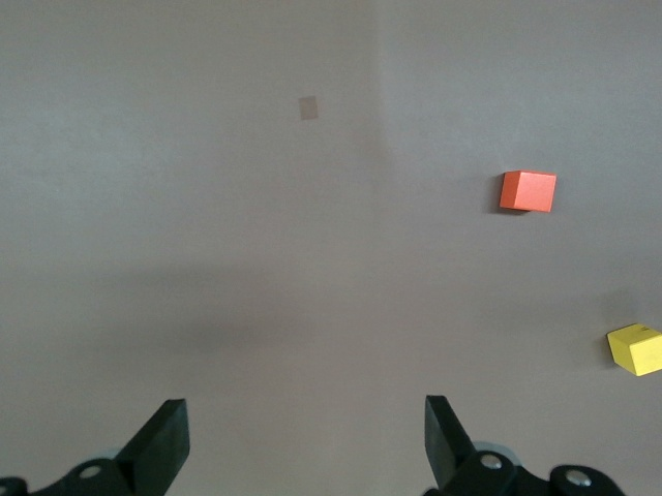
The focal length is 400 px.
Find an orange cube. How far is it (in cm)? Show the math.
Position in the image: (529, 191)
Endpoints: (501, 189), (553, 193)
Size in pixels = sqrt((553 - 501)**2 + (193 - 189)**2) = 52 px
True size ~ 6.5 cm
Distance from the camera = focal length * true size / size in pixels = 400 * 6.5 / 52 = 50.0 cm
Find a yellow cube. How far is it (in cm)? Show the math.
Position in the image: (635, 348)
Endpoints: (631, 324), (645, 374)
Size in pixels = sqrt((645 - 631)**2 + (374 - 324)**2) = 52 px
True size ~ 7.0 cm
Distance from the camera = focal length * true size / size in pixels = 400 * 7.0 / 52 = 53.8 cm
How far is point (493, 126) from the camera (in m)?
0.547
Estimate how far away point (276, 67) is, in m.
0.535
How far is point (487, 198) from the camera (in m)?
0.562
